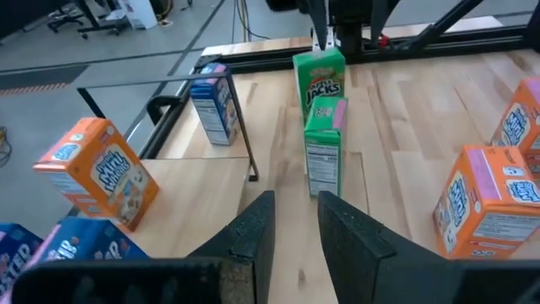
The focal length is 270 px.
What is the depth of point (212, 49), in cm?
78.4
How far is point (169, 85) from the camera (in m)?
2.538
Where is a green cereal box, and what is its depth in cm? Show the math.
Location: (326, 118)
Opposite edges: (305, 145), (343, 147)
Apparent size = √((343 - 305)² + (147 - 145)²) = 38 px
Physical size ≈ 4.2 cm
Depth = focal length · physical size / apparent size = 270 · 4.2 / 38 = 29.8 cm
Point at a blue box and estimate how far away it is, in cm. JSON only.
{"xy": [211, 89], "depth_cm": 40.9}
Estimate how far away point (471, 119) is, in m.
0.440
